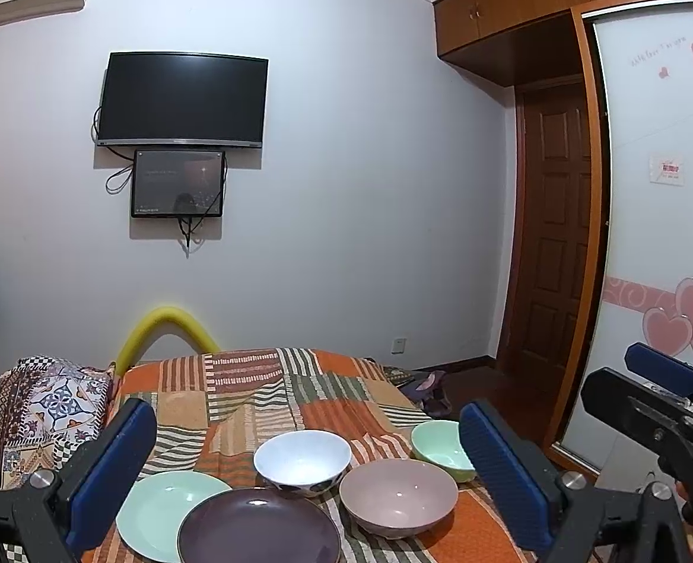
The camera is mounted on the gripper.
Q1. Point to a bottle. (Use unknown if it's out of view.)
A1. unknown

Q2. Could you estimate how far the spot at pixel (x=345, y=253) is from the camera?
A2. 1.85 m

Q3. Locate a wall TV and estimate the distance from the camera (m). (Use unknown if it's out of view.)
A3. (x=183, y=97), 1.29 m

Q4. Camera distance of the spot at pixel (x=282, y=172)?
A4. 1.63 m

